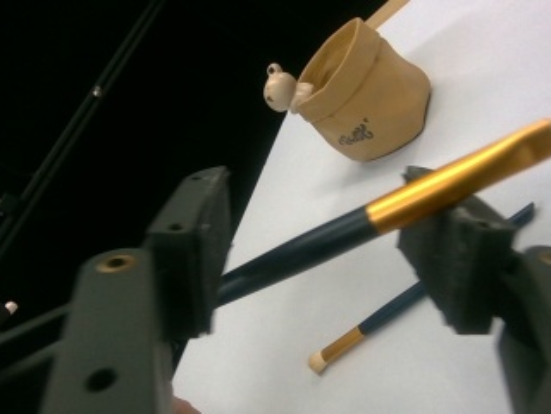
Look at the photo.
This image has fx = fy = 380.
<question>Camera-wise, pixel (219, 204) or the brush at pixel (450, 176), which is closer?</question>
<answer>The brush at pixel (450, 176) is the nearer one.</answer>
<question>Camera-wise, pixel (143, 314) or pixel (388, 278), which is closer?</question>
<answer>Pixel (143, 314) is the nearer one.</answer>
<question>Camera-wise, pixel (90, 102) or pixel (276, 59), which is closer?</question>
<answer>Pixel (90, 102) is the nearer one.</answer>
<question>Pixel (482, 163) — depth? (Unit: centimetres) No need to be exact.</question>
<answer>Close to 8 centimetres.</answer>
